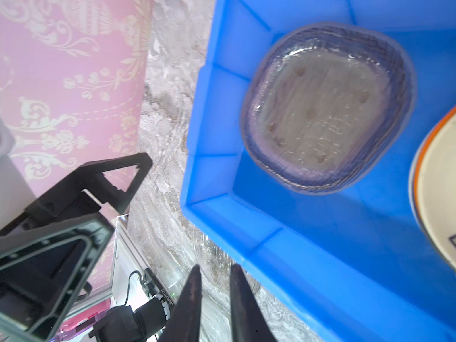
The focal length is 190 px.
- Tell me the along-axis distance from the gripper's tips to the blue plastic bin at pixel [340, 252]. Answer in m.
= 0.090
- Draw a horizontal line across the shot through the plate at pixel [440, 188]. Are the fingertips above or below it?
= Below.
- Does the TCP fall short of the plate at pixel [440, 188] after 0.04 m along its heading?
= Yes.
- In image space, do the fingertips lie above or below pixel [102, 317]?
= Above.
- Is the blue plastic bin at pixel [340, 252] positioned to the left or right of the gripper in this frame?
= right
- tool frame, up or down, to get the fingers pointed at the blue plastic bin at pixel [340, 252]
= down
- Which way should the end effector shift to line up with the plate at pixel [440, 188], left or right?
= right
